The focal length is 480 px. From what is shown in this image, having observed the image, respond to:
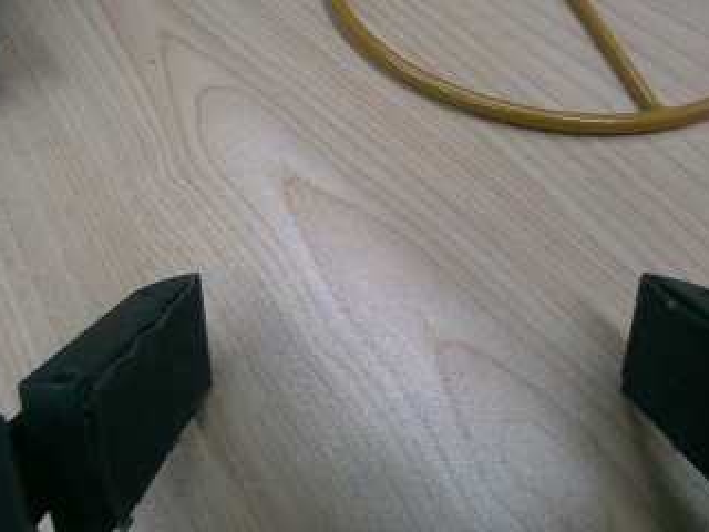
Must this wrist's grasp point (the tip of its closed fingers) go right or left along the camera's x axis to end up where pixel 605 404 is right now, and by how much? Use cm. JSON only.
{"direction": "right", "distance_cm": 3.6}

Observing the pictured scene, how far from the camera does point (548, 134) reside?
0.421 feet

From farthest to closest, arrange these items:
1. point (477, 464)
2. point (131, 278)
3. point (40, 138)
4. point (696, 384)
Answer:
point (40, 138)
point (131, 278)
point (477, 464)
point (696, 384)

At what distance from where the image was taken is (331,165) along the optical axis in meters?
0.13

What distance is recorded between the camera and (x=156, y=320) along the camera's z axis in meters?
0.07

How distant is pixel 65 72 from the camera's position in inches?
5.77

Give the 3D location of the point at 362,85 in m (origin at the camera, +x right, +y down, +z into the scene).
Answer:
(0.002, -0.052, 0.140)

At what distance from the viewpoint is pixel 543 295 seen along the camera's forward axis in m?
0.10

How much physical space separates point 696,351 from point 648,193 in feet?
0.21

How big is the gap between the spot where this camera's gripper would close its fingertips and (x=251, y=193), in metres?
0.05

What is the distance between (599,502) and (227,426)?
0.233ft

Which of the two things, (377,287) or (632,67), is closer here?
(377,287)

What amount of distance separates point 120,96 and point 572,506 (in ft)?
0.50

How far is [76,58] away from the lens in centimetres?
14.9

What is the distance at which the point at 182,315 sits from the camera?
0.08 m

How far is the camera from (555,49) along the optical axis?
14.4cm

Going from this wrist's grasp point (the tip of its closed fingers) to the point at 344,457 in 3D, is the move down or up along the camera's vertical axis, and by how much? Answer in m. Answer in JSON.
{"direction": "down", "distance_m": 0.030}

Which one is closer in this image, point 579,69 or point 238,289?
point 238,289

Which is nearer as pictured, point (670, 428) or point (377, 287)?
point (670, 428)

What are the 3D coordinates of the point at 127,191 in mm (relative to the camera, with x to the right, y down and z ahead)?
(-57, -19, 124)

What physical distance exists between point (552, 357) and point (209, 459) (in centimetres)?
7.1

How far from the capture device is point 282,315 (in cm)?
10.6

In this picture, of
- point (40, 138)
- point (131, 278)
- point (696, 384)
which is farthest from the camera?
point (40, 138)

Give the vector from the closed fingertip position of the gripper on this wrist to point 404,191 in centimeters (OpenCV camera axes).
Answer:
(-0.1, -2.5, 0.9)

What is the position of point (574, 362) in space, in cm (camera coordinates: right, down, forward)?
(4.6, 2.0, 9.8)

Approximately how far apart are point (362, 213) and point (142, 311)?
2.34 inches
